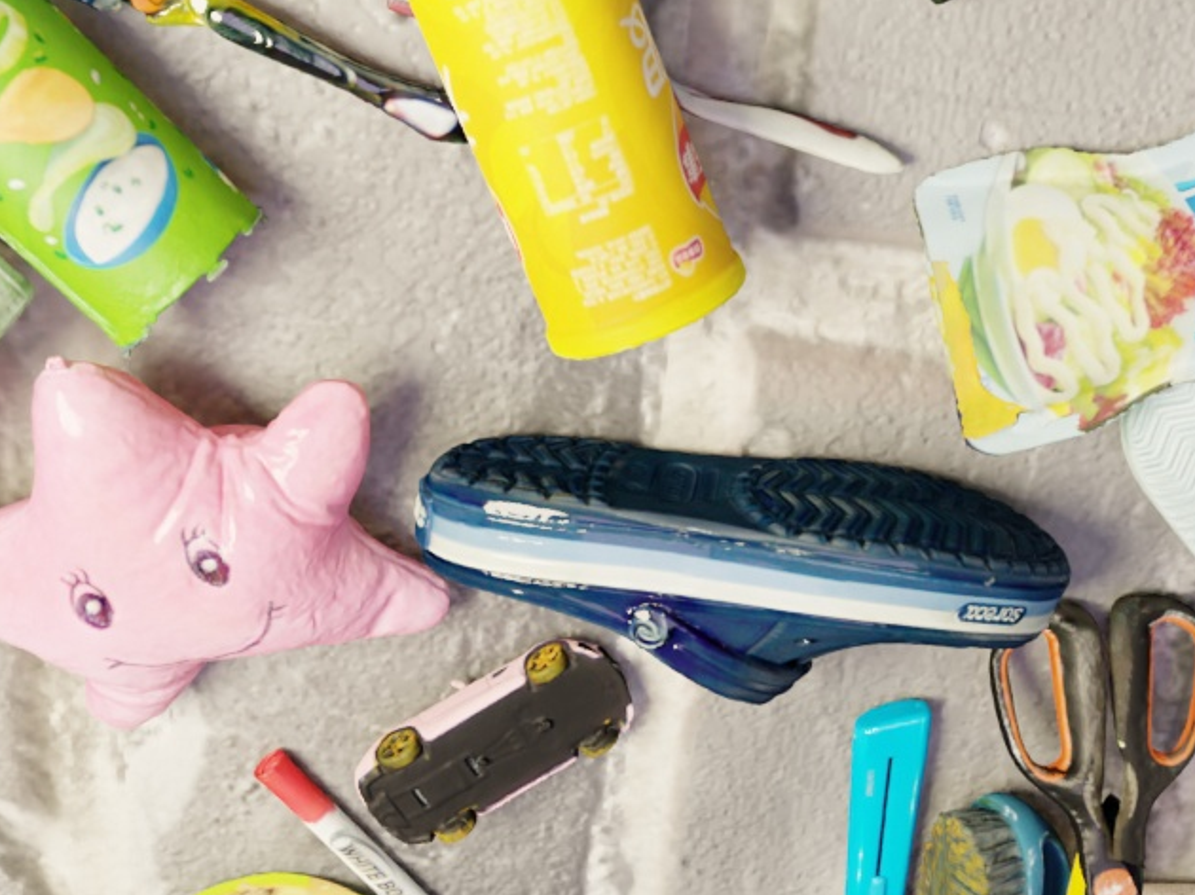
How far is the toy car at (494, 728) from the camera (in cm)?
73.7
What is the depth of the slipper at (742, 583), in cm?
66.4
